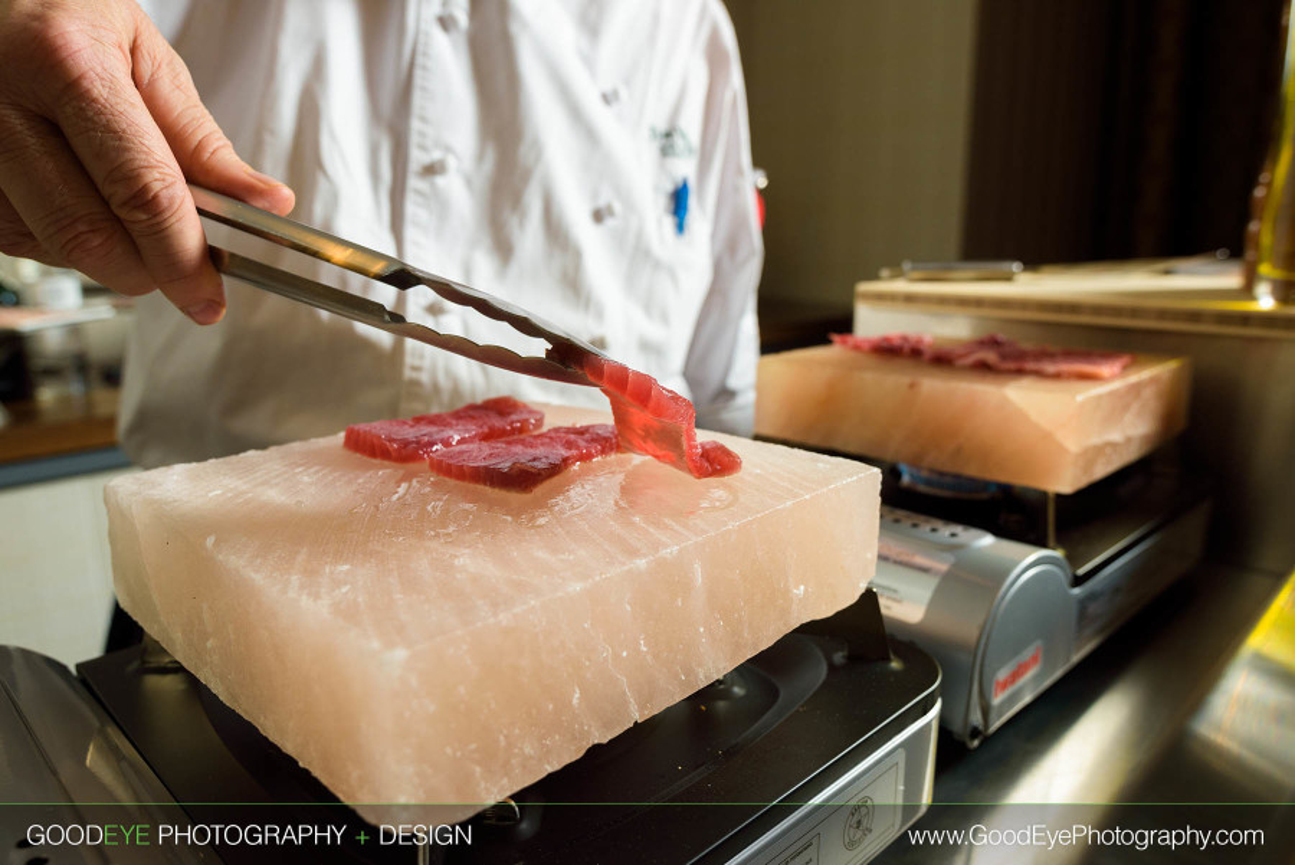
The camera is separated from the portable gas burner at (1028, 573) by 0.600 meters.
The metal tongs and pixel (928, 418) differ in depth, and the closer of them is the metal tongs.
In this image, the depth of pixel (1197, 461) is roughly 0.895 meters.
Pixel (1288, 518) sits 0.849 meters from the camera.
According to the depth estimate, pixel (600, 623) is 0.409 meters from the camera.
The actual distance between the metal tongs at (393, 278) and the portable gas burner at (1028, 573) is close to 0.351 meters.
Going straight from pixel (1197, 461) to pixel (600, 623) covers 0.656 meters.
